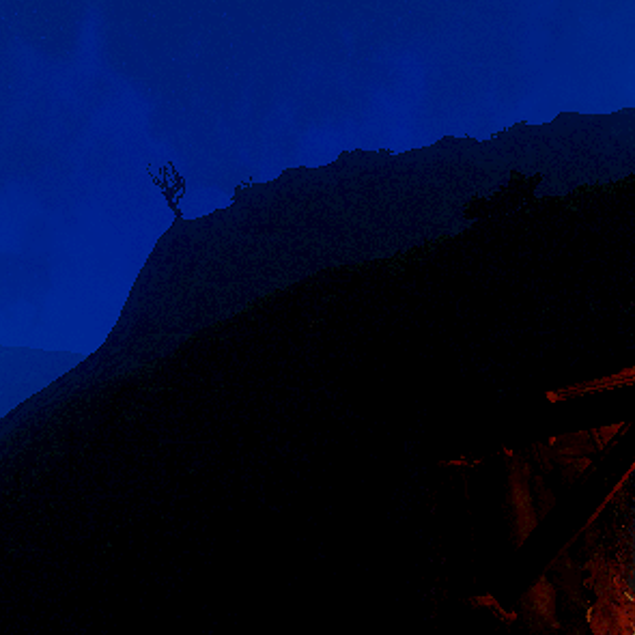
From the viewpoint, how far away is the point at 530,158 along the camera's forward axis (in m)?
38.6

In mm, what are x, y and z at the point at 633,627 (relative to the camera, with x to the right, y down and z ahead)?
(3713, 3613, 7424)

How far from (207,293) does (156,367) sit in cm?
2097

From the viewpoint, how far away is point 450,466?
14.2 feet

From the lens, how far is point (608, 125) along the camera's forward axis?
41.1 m

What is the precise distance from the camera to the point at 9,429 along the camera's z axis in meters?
28.7

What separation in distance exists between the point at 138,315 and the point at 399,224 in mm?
14686

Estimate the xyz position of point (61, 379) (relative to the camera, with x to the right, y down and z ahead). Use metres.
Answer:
(-12.53, 3.21, 34.46)

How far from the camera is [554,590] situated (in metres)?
5.67

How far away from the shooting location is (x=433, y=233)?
33.0 m

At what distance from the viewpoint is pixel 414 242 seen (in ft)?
106

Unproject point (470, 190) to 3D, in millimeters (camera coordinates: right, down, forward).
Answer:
(7898, -6316, 36572)

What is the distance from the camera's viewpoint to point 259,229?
3722 cm

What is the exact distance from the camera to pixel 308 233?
117 ft
